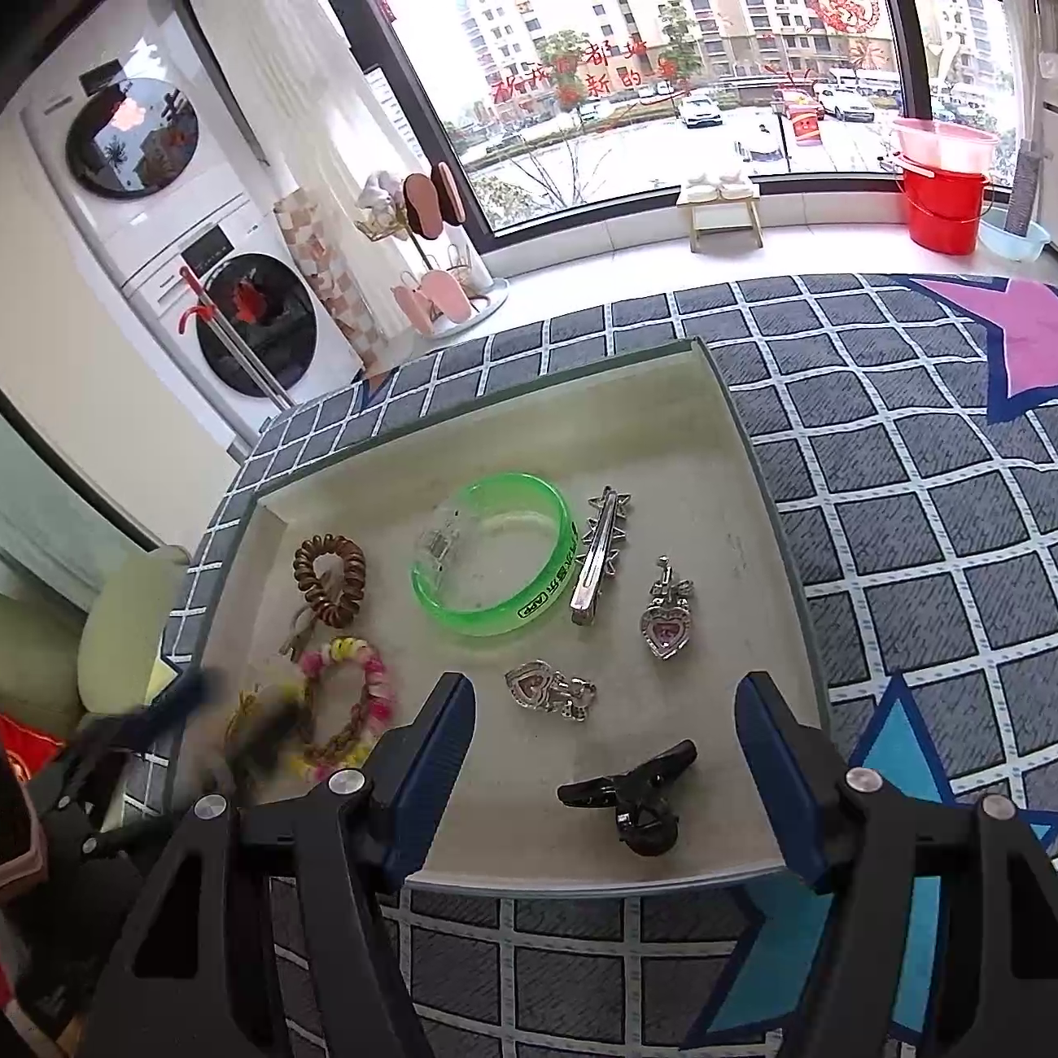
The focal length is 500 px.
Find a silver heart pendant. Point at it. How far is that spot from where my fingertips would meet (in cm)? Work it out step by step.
Where the fingertips would meet: pixel (606, 693), depth ≈ 12.9 cm
Silver heart pendant: pixel (663, 626), depth ≈ 17.3 cm
Forward = object depth − fingertip depth = 17.3 − 12.9 = 4.4 cm
Right of the fingertips ≈ 2.0 cm
Down from the fingertips ≈ -1.2 cm
Total distance = √(forward² + right² + down²) = √(4.4² + 2.0² + (-1.2)²) = 5.0 cm
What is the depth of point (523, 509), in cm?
22.5
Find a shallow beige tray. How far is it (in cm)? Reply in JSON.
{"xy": [649, 424], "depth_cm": 23.1}
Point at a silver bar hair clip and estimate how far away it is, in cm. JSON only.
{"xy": [600, 563], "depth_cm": 19.0}
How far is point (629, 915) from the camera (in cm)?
12.6
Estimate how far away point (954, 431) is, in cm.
18.3
